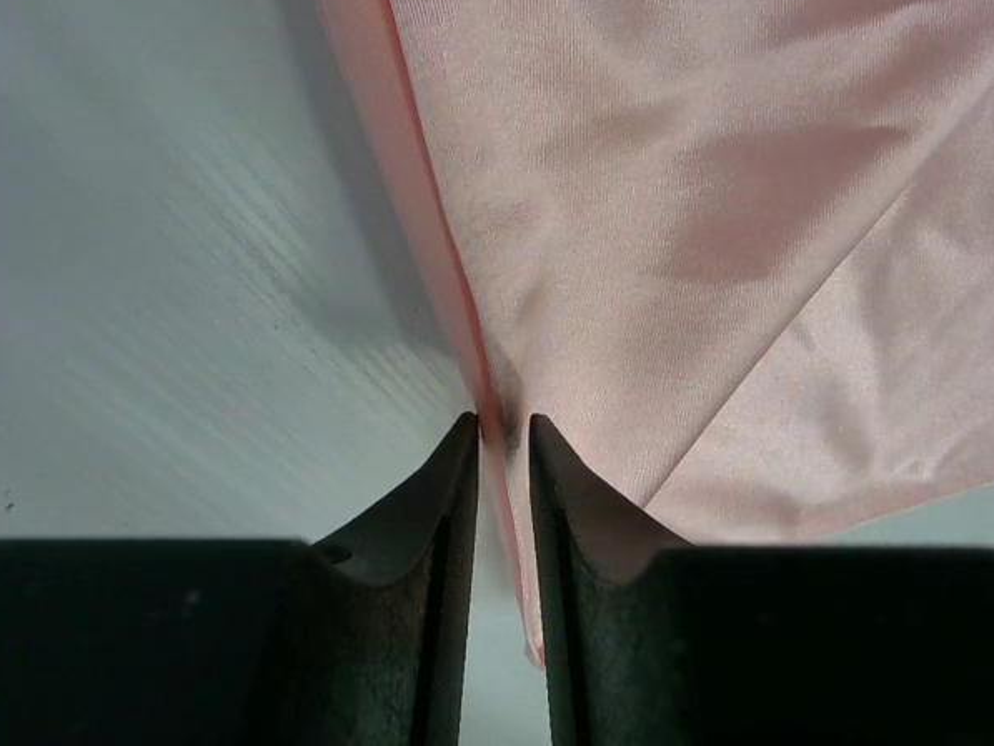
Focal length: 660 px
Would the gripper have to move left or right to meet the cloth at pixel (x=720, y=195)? right
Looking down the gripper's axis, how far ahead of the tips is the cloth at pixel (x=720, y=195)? about 4.1 cm
